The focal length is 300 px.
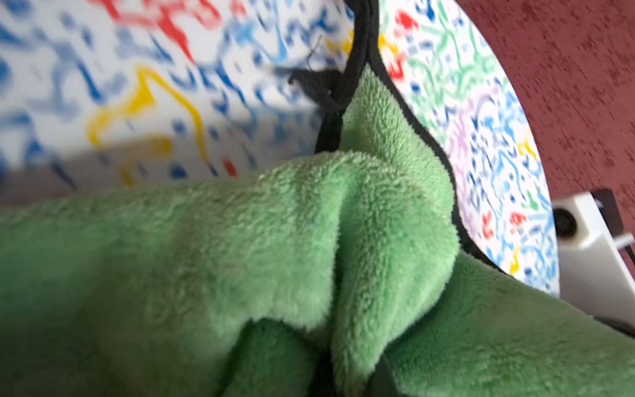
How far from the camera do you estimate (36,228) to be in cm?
7.6

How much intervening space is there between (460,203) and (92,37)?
0.163 meters

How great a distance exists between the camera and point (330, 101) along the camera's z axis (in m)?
0.126

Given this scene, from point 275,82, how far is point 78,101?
0.200 ft

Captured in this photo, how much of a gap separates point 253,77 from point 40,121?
6.2cm

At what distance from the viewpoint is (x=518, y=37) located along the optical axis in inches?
19.99

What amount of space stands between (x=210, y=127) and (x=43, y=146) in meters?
0.044

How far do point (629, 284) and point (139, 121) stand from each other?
0.270 meters

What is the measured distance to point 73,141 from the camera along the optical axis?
0.311 ft

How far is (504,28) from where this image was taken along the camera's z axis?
0.522 m

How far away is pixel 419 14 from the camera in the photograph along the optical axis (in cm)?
13.6

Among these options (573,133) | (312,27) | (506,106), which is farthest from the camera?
(573,133)

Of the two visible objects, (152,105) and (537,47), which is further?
(537,47)

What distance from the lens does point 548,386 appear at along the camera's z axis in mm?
73

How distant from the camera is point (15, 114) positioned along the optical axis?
89 millimetres

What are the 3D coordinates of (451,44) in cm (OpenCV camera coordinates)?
(7.0, -7.5, 14.4)

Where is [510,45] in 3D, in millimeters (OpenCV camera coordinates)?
(370, -275, 519)

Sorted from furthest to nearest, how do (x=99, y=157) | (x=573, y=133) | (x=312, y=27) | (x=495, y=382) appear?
(x=573, y=133) → (x=312, y=27) → (x=99, y=157) → (x=495, y=382)

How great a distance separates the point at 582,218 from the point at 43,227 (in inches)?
9.83

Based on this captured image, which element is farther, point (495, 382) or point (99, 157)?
point (99, 157)

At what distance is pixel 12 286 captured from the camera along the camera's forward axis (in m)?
0.077

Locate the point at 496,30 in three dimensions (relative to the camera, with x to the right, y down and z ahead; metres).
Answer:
(0.350, -0.307, 0.530)
